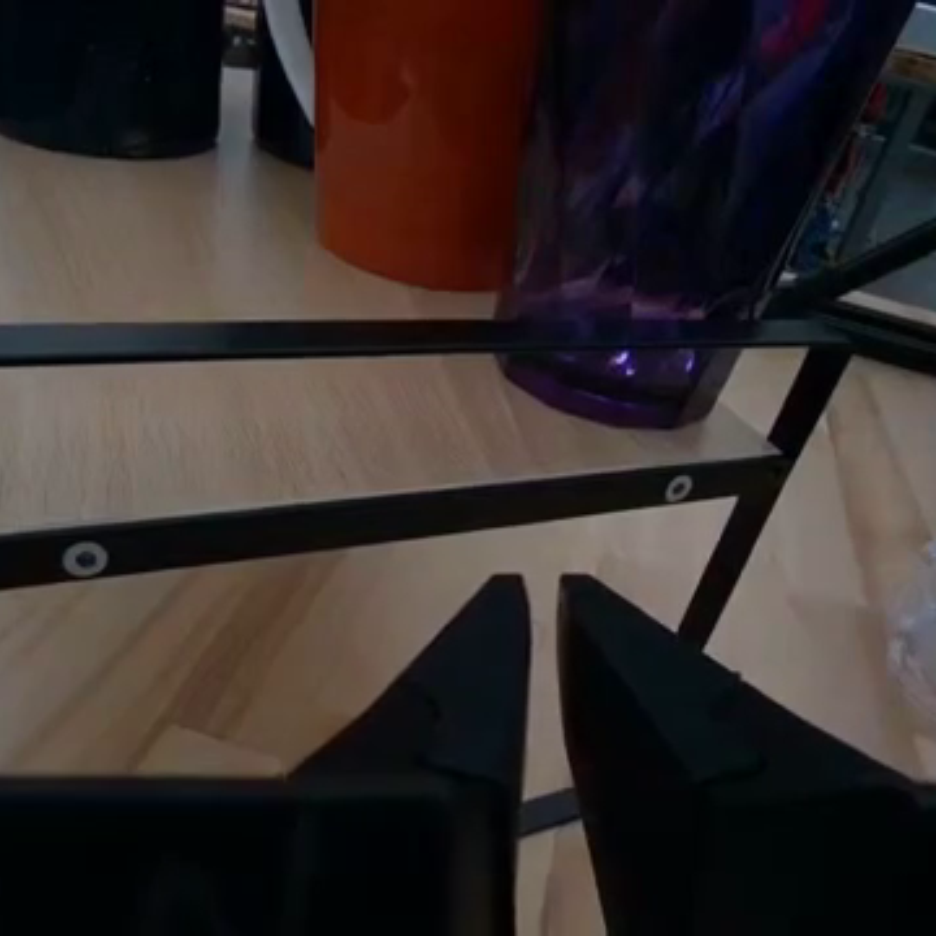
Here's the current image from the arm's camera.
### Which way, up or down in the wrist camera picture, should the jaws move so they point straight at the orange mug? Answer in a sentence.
From the wrist cam's viewpoint, getting the tool on the orange mug means going up.

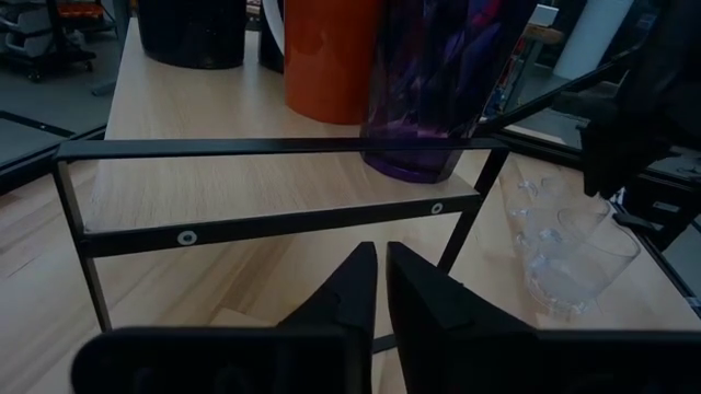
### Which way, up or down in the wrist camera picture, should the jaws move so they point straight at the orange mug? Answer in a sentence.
From the wrist cam's viewpoint, getting the tool on the orange mug means going up.

